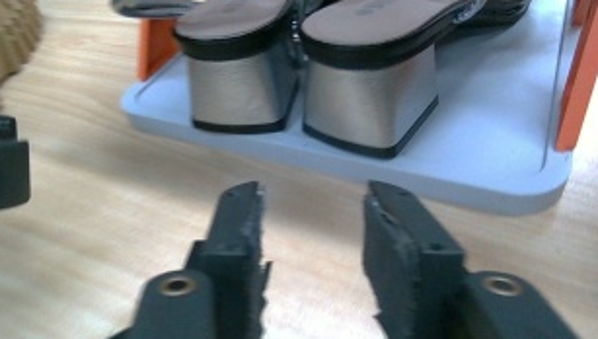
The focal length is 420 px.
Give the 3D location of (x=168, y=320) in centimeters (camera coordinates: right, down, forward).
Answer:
(-1.9, 2.2, 6.0)

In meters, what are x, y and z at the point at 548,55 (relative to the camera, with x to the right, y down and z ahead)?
(0.131, -0.060, 0.233)

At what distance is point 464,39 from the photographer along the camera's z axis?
257 millimetres

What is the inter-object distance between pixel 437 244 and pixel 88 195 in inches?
7.66

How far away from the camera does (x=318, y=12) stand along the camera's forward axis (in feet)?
0.606

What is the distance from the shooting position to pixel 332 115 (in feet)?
0.621

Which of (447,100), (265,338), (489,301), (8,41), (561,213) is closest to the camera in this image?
(489,301)

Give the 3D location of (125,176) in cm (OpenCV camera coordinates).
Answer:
(-9.3, 0.4, 22.3)

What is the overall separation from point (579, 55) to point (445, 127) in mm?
57

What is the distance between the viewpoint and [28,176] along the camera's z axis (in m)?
0.136

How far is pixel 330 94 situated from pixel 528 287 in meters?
0.127

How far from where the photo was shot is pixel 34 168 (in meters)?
0.239

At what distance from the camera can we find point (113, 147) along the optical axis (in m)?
0.243

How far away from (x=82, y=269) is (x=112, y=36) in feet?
0.785

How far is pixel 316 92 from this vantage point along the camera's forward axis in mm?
188

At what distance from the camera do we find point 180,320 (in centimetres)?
6.0

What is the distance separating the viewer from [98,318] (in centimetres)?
16.3

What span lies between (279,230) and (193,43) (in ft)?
0.294

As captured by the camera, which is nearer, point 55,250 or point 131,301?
point 131,301

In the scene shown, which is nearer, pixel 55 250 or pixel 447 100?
pixel 55 250

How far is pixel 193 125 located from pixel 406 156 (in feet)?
0.355

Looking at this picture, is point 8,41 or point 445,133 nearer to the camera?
point 445,133

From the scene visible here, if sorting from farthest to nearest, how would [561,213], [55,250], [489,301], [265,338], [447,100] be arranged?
[447,100]
[55,250]
[561,213]
[265,338]
[489,301]
